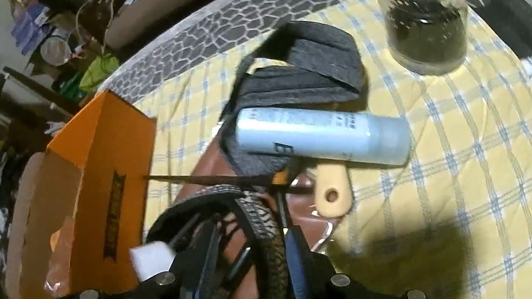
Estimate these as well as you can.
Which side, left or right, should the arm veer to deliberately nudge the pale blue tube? right
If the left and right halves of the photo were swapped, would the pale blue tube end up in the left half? yes
